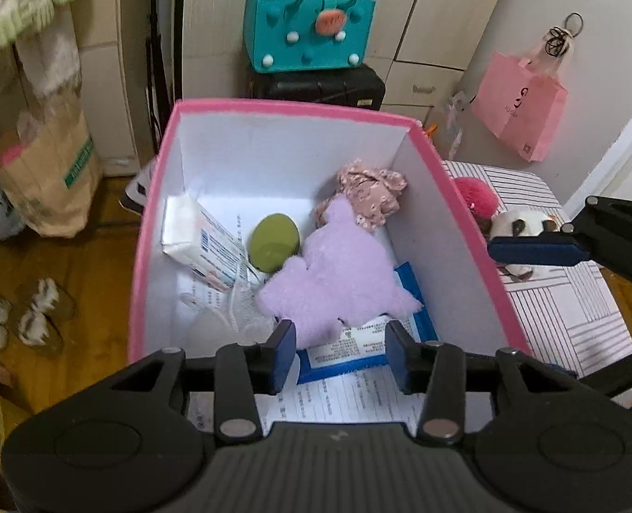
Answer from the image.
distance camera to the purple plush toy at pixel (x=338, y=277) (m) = 0.234
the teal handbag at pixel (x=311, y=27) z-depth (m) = 0.668
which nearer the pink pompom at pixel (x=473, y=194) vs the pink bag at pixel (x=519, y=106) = pink pompom
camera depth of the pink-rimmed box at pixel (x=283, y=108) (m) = 0.253
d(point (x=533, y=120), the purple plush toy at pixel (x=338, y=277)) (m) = 0.946
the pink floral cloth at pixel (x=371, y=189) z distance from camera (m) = 0.260
